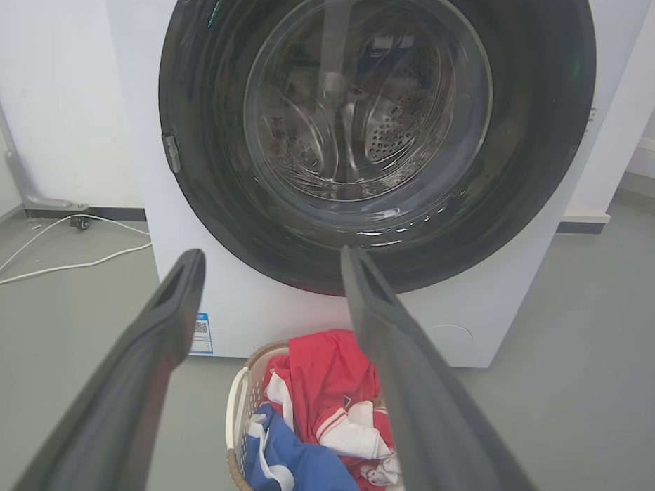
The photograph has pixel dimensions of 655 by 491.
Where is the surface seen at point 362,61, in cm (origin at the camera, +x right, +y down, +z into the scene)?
(4.2, -22.6, 41.9)

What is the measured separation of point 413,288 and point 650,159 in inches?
63.02

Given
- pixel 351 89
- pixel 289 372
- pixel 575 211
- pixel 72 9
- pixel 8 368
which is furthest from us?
pixel 575 211

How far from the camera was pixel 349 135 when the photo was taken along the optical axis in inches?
18.75

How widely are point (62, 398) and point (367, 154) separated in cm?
68.5

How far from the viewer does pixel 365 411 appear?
53.3cm

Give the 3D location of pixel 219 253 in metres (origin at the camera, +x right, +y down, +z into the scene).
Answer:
(-0.169, 0.012, 0.522)

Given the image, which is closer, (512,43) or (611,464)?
(512,43)

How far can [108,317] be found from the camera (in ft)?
2.476

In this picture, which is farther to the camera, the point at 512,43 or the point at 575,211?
the point at 575,211

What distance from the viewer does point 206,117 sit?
0.394 m

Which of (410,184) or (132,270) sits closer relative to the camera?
(410,184)

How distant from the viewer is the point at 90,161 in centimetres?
99.6

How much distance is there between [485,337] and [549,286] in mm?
463

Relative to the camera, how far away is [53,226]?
41.49 inches

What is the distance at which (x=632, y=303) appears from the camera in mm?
945

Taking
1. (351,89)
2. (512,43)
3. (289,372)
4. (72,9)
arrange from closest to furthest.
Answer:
(512,43), (351,89), (289,372), (72,9)

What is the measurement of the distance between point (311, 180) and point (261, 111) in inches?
4.76

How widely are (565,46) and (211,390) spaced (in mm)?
709

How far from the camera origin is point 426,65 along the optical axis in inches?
16.59

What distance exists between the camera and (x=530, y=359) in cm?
76.9

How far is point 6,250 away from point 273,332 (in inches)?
37.17

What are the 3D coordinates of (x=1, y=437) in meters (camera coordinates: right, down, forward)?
(-0.548, 0.328, 0.508)
